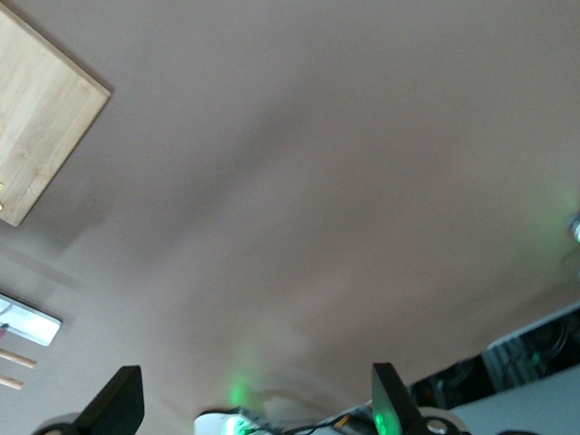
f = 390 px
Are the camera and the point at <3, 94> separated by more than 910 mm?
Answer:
No.
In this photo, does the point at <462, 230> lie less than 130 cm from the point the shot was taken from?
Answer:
Yes.
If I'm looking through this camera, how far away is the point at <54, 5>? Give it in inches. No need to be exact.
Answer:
19 in.
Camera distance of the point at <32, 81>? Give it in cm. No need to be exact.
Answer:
52 cm.
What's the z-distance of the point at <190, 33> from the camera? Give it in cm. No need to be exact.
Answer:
49 cm.
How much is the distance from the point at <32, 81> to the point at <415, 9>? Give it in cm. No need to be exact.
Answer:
50 cm.
